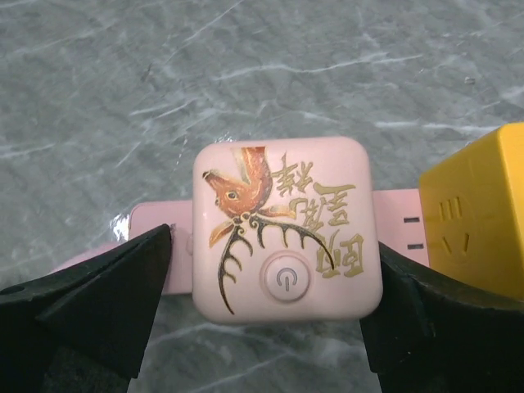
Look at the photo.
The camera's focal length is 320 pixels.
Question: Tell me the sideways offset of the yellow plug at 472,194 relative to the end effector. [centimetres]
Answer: It's 8.1 cm right.

